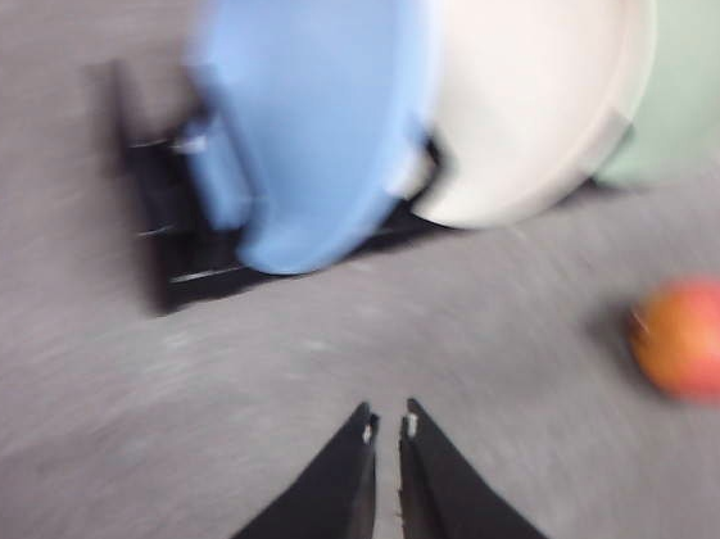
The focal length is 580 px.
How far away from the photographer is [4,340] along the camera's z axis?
0.320 meters

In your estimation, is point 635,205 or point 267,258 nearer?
point 267,258

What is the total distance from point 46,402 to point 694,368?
0.364m

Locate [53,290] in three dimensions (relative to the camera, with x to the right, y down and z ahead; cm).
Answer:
(-17.3, 1.2, 34.0)

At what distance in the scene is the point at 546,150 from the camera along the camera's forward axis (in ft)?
1.157

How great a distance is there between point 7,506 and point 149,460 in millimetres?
63

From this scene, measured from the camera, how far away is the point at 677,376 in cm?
35.2

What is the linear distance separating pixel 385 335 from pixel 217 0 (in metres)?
0.239

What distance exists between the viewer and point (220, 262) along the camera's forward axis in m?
0.341

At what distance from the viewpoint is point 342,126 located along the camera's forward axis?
0.315 metres

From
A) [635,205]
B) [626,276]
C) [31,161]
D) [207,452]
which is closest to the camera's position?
[207,452]

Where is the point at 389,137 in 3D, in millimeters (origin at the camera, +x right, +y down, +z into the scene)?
(14, -61, 272)

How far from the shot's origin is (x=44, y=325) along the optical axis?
328 millimetres

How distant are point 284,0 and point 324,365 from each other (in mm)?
219

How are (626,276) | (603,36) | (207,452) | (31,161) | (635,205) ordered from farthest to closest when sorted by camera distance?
(635,205)
(626,276)
(31,161)
(603,36)
(207,452)

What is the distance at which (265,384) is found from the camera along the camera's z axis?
1.096 feet

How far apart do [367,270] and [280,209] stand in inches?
2.86

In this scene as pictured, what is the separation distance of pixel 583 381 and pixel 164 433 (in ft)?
0.840

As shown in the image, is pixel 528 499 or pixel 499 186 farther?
pixel 499 186

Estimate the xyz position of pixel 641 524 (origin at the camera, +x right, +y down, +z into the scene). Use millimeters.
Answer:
(164, 148, 331)

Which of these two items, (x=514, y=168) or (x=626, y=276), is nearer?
(x=514, y=168)

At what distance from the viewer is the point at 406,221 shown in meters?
0.383

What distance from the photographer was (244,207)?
0.327m
